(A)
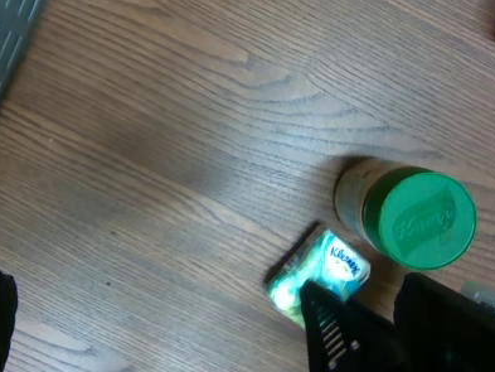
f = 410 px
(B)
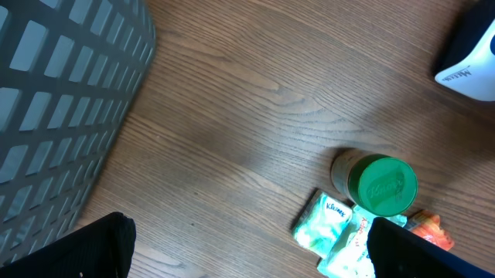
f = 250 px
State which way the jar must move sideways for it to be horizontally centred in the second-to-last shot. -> Left.
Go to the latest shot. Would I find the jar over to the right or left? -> Right.
